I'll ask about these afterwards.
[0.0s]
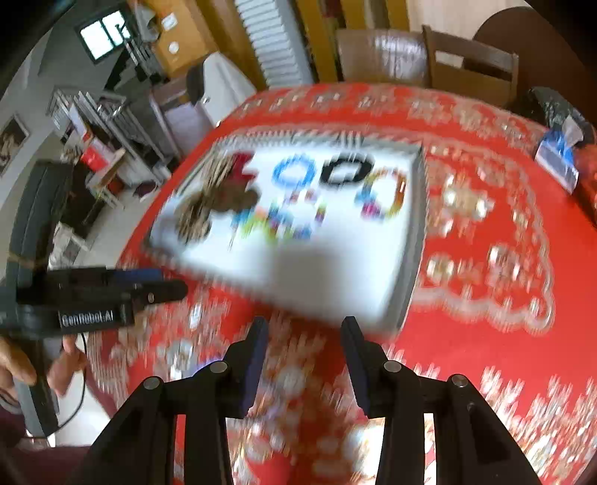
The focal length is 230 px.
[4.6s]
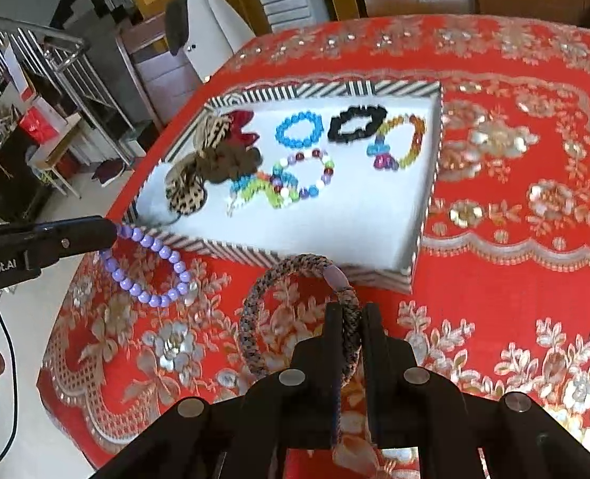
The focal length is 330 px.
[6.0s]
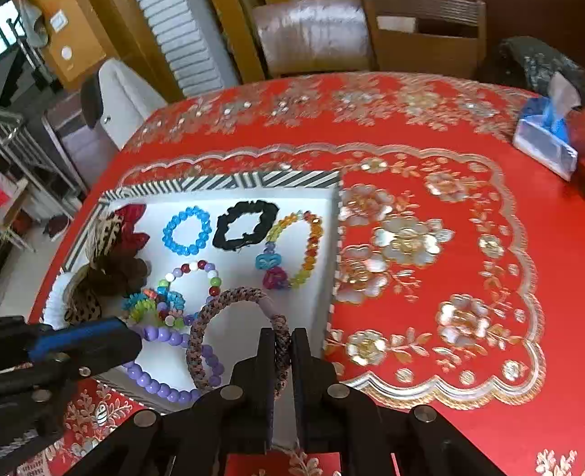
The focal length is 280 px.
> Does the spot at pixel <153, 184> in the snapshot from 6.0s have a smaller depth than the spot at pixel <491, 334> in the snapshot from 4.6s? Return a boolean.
false
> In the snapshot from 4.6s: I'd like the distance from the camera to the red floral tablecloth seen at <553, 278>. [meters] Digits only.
0.186
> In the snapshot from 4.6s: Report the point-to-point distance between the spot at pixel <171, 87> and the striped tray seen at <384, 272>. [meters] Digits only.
1.072
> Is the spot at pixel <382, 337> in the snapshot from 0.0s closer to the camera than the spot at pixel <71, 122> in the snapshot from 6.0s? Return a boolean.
true
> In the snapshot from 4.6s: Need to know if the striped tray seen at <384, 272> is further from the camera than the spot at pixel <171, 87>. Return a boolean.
false
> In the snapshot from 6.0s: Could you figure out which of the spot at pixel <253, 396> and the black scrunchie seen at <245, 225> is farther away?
black scrunchie seen at <245, 225>
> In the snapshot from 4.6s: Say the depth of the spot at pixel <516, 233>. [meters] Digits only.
0.217
